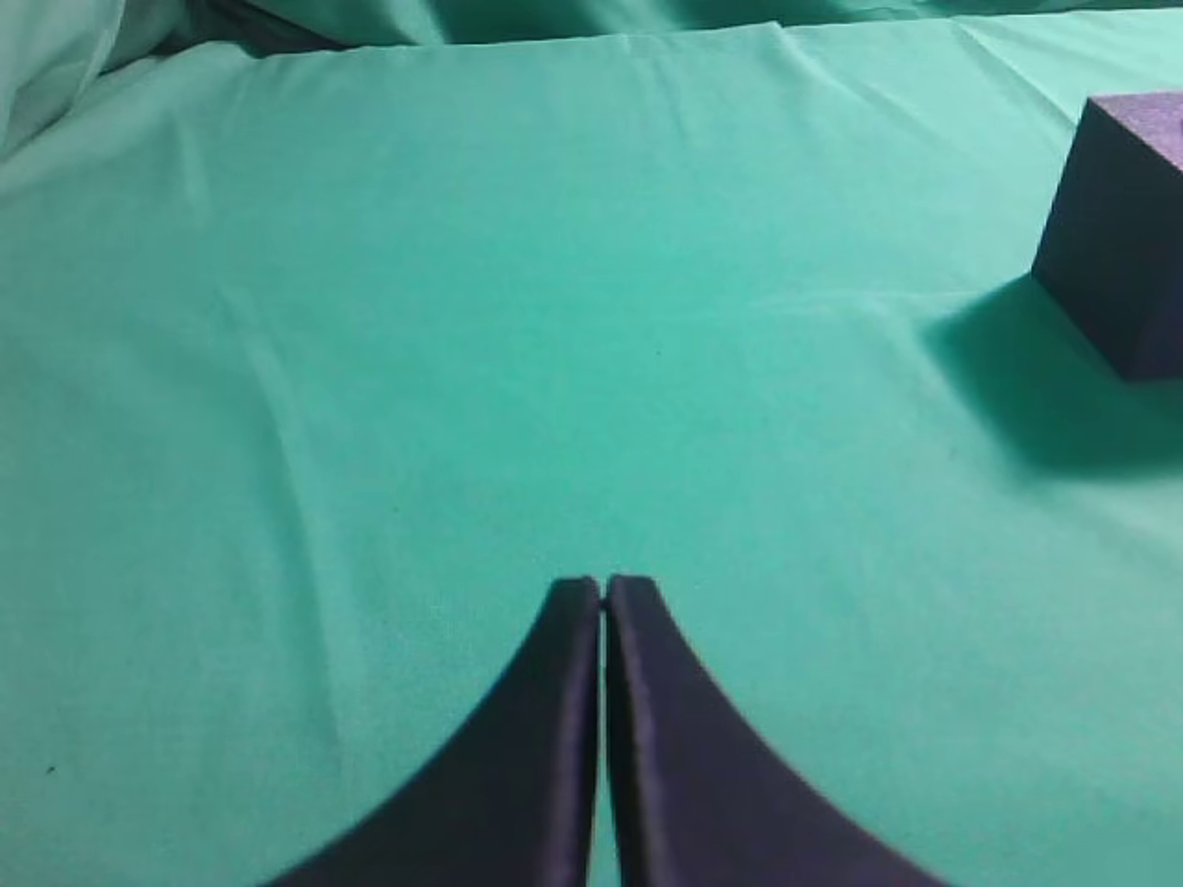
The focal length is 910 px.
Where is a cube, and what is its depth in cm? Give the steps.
Position in the image: (1122, 222)
Opposite edges: (1106, 95), (1106, 359)
Apparent size = 359 - 95 = 264 px
True size ≈ 9.9 cm
Distance from the camera = focal length × true size / apparent size = 910 × 9.9 / 264 = 34.1 cm
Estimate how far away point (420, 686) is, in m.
0.260
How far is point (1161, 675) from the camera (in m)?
0.246
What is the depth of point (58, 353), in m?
0.385
